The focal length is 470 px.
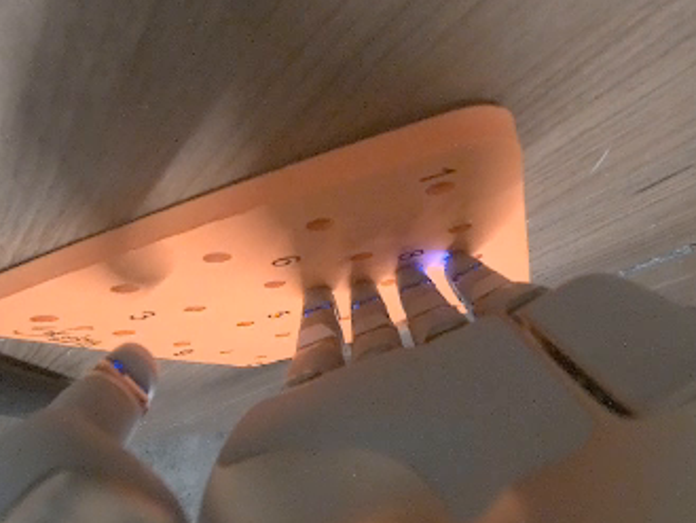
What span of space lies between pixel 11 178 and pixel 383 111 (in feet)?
0.25

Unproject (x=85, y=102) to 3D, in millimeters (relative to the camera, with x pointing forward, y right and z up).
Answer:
(81, -45, 25)

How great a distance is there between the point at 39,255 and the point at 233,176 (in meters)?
0.06

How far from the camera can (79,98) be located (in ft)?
0.26

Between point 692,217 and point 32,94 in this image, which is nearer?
point 32,94

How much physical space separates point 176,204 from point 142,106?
27 mm

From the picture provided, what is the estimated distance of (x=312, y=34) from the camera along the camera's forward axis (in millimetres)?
74

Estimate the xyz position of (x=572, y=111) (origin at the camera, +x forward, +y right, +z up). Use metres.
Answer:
(0.102, 0.050, 0.031)

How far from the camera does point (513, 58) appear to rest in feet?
0.28

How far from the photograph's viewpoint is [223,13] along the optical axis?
0.225 ft

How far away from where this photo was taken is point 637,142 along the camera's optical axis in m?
0.12

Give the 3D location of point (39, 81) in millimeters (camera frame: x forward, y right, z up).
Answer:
(76, -49, 27)

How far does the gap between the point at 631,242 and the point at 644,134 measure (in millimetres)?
82

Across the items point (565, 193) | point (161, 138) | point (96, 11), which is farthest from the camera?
point (565, 193)

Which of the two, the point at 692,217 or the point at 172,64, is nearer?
the point at 172,64

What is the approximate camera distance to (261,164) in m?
0.10

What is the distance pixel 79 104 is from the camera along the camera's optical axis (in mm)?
81

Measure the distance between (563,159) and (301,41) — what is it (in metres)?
0.08

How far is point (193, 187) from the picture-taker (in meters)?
0.10

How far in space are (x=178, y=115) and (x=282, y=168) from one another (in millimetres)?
22

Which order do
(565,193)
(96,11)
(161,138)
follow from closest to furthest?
(96,11) → (161,138) → (565,193)

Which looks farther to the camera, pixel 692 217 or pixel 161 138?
pixel 692 217

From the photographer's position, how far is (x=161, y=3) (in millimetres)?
66
